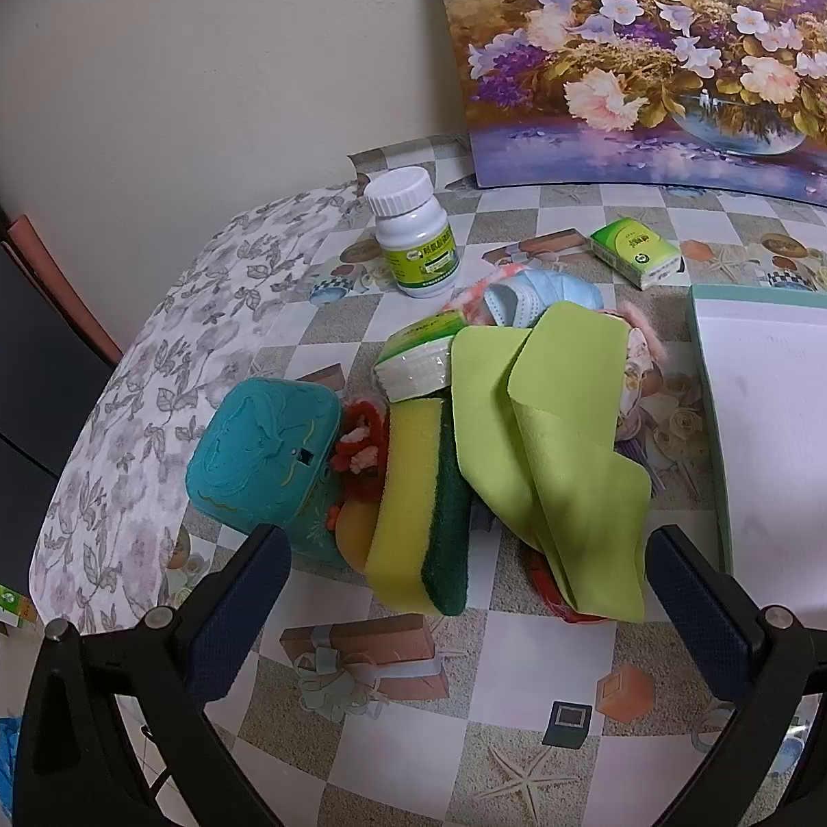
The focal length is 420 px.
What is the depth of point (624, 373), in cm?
19.8
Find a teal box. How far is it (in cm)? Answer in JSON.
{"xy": [259, 467], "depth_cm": 17.5}
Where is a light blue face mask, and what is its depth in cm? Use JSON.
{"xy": [518, 300], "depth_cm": 20.4}
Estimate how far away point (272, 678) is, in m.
0.196
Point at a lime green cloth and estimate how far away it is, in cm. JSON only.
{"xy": [533, 402], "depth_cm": 17.0}
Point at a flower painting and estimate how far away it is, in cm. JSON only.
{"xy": [704, 96], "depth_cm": 29.8}
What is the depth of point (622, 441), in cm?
22.6
